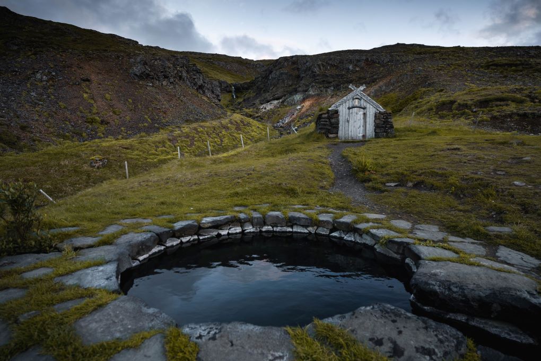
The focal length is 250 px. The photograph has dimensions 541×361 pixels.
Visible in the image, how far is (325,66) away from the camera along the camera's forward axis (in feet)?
232

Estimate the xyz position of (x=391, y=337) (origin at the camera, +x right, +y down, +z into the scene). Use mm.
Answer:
(1690, 2202, 3557)

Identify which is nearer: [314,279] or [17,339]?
[17,339]

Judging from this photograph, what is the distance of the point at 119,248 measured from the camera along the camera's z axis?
20.7 ft

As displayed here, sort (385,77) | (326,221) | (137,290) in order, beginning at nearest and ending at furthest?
(137,290)
(326,221)
(385,77)

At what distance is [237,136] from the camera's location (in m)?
41.2

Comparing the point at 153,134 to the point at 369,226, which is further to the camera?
the point at 153,134

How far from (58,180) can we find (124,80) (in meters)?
29.8

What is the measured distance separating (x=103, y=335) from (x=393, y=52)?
315 feet

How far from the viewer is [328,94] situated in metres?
58.0

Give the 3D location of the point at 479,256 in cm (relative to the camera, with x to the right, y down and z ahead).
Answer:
(454, 164, 552)

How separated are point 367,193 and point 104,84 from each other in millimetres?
42681

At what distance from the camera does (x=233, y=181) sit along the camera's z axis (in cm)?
1364

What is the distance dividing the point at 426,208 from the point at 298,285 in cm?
583

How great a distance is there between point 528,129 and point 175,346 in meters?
29.8

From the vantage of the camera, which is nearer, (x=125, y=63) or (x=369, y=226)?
(x=369, y=226)

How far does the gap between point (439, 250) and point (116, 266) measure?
7.15m

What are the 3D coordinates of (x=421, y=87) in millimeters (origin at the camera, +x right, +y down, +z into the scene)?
(24690, -15177, 41406)

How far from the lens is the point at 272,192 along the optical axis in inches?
460

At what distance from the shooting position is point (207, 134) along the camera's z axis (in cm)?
3681

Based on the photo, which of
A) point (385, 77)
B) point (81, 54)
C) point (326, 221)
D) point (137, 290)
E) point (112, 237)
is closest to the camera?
point (137, 290)

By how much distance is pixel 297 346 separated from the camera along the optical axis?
332cm

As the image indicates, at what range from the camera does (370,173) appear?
45.0 feet
